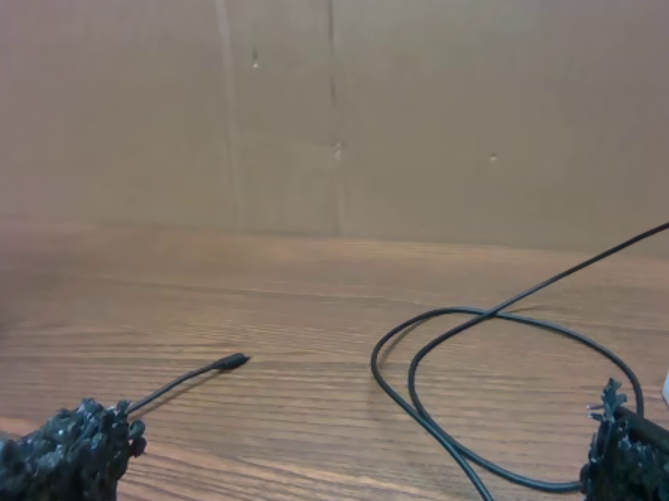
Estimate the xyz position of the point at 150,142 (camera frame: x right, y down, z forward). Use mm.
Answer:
(-254, -149, 687)

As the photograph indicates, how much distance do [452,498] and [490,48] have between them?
460 millimetres

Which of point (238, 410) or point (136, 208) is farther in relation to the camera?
point (136, 208)

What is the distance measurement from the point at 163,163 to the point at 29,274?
0.218 m

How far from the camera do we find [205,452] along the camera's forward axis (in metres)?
0.334

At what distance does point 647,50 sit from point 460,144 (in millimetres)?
216

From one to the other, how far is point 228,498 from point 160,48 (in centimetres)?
55.1

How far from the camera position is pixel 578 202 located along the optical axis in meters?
0.567

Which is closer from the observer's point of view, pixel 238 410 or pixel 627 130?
pixel 238 410

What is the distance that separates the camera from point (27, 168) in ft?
2.489

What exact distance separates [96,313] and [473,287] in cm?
39.6

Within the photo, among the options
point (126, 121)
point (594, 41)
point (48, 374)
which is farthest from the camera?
point (126, 121)

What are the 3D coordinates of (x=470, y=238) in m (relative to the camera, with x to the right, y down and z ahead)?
(0.177, -0.015, 0.619)

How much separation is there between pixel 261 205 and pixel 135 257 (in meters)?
0.175

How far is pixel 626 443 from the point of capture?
0.081 m

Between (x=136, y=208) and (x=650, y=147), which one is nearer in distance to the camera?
(x=650, y=147)

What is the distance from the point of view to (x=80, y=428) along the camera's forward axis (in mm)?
83

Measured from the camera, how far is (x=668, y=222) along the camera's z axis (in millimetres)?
549

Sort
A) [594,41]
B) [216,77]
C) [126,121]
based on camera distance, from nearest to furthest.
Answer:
[594,41], [216,77], [126,121]

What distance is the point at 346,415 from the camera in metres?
0.357

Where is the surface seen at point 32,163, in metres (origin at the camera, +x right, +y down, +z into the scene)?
(-0.453, -0.130, 0.753)

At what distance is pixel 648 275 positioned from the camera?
1.704 ft

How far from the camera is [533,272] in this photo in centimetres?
53.8
